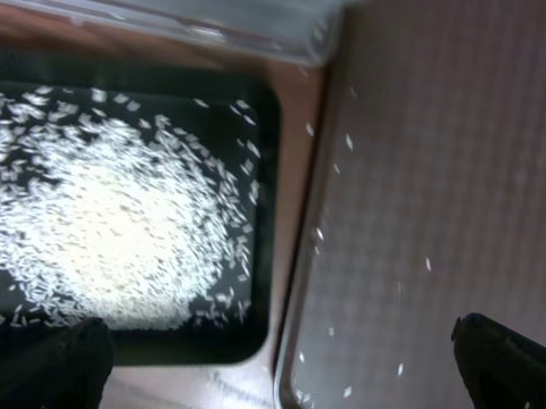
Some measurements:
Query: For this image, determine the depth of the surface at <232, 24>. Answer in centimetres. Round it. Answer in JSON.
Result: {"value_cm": 26}
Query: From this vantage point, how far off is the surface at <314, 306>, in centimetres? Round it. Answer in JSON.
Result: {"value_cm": 28}
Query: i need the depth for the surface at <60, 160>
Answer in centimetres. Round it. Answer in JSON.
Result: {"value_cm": 25}
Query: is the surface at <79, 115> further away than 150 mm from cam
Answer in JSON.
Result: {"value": true}
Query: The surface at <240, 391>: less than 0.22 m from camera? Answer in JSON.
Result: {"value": false}
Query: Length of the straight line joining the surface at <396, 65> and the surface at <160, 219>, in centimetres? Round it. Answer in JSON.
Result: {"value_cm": 21}
